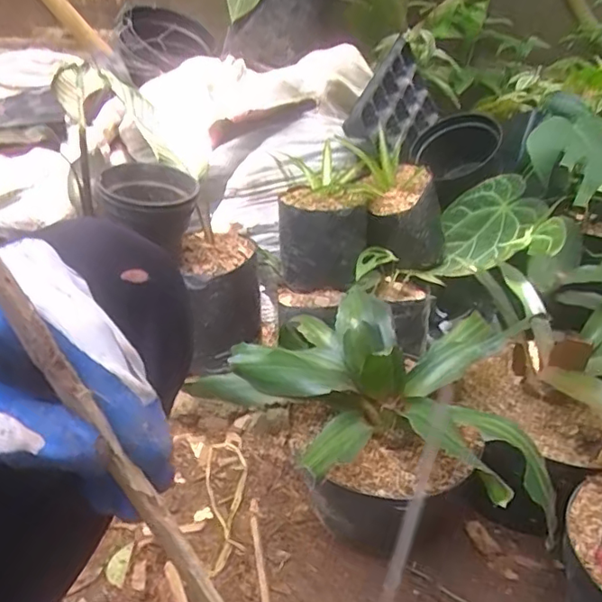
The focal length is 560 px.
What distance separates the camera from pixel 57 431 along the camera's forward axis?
0.631 feet

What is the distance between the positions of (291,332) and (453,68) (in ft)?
2.071

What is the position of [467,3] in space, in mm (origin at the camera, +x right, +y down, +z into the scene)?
(294, -527, 988)

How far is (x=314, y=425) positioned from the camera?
24.35 inches

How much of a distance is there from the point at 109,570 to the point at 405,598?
0.330 meters

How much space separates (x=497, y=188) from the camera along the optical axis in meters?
0.823

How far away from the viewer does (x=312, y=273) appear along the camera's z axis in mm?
787

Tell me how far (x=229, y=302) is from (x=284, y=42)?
45.5cm

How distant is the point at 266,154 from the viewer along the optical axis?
813 mm

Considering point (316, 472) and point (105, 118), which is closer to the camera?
point (316, 472)

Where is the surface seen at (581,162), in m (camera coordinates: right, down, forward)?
(0.383, -0.189, 0.762)

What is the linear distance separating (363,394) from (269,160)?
0.395 metres

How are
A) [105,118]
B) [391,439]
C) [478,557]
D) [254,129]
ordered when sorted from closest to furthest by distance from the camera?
[391,439], [478,557], [254,129], [105,118]

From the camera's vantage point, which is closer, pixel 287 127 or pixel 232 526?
pixel 232 526

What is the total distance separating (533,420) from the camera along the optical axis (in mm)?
630

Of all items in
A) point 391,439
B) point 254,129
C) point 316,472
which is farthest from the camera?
point 254,129

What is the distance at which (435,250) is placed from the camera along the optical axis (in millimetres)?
821

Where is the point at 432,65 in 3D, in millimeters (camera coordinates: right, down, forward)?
(235, -423, 1002)

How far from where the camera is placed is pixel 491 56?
1217mm

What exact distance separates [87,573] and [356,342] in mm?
395

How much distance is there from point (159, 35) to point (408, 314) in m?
0.629

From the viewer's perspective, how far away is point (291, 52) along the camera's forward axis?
91.3 centimetres
